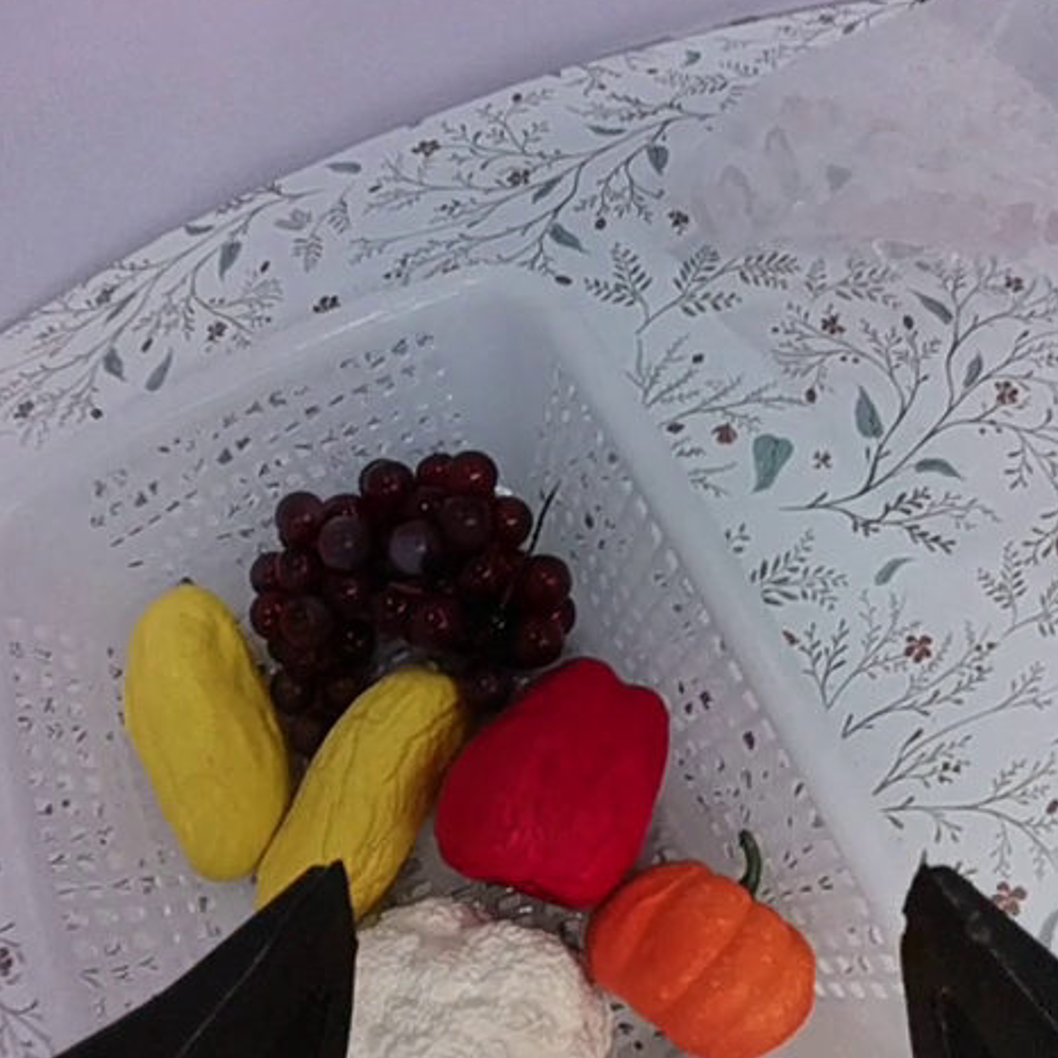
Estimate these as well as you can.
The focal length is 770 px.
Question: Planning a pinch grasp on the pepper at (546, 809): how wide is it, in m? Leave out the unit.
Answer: 0.065

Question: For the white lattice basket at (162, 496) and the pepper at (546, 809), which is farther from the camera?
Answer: white lattice basket

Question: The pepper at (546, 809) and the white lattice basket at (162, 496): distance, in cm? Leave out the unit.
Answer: 19.7

